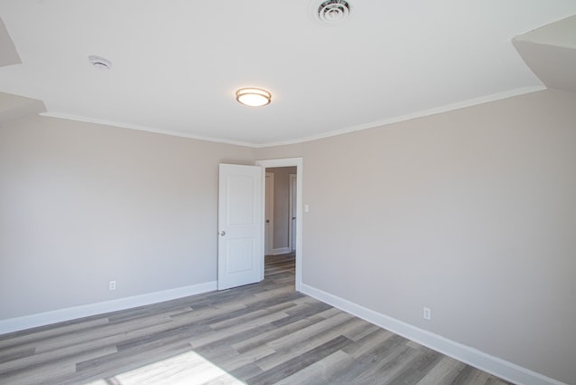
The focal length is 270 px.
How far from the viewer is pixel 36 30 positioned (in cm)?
153

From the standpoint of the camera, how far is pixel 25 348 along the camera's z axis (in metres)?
2.68

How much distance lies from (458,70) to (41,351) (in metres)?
4.42

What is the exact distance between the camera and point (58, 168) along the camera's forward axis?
3203mm

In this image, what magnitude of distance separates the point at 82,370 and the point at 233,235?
8.27ft

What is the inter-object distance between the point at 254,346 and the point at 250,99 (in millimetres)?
2450

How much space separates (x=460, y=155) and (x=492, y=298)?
4.35 ft

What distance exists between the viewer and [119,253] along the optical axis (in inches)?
142

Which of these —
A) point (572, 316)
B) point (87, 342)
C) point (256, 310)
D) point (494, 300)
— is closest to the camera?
point (572, 316)

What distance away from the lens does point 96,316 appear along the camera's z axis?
133 inches

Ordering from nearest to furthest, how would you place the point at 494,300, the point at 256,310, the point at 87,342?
the point at 494,300
the point at 87,342
the point at 256,310

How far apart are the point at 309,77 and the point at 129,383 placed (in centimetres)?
286

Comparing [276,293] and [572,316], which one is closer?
[572,316]

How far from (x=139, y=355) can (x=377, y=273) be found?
2677 mm

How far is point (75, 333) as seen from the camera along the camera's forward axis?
297 centimetres

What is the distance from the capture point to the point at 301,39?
5.21ft

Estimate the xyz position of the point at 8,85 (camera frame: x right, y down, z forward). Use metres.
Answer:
(-2.44, -0.93, 2.36)

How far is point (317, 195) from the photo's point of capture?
4127 millimetres

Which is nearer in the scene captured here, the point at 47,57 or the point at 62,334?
the point at 47,57

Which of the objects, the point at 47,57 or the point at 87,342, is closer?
the point at 47,57

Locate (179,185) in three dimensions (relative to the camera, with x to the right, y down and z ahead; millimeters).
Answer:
(-1654, -112, 4131)

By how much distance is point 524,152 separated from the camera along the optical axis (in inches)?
88.1

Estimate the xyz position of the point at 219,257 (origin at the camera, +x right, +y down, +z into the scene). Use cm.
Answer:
(-112, 107, 443)
